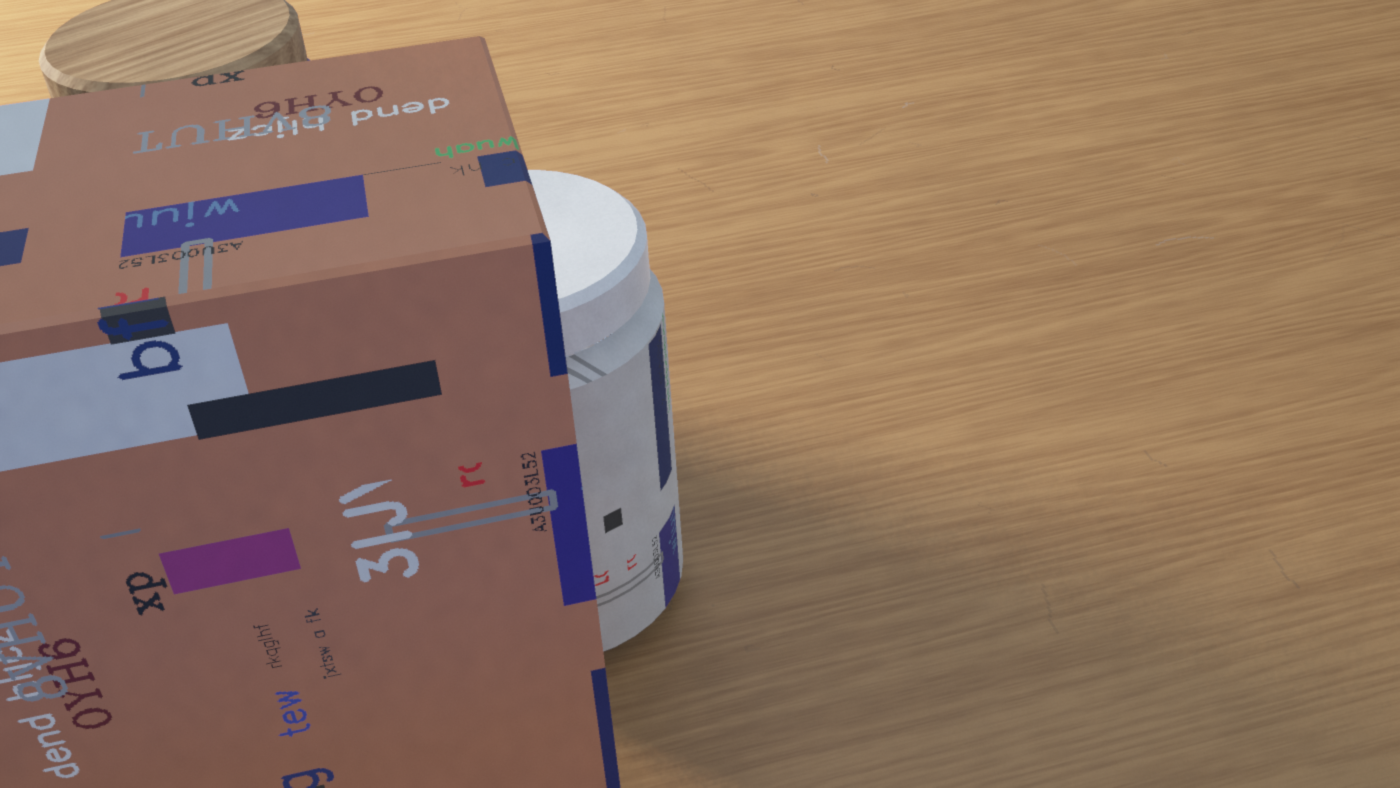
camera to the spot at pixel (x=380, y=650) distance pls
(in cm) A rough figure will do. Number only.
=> 20
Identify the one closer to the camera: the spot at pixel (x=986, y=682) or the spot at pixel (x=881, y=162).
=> spot at pixel (x=986, y=682)
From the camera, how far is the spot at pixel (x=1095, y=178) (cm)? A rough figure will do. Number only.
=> 54
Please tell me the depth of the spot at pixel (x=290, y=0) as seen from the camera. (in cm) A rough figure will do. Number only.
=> 71
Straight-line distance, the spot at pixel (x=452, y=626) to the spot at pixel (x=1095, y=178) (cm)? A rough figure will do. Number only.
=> 40
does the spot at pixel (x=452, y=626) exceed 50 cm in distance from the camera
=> No.
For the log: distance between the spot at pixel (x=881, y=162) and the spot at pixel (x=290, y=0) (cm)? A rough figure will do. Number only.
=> 33
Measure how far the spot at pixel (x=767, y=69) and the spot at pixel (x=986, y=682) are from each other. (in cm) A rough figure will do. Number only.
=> 35
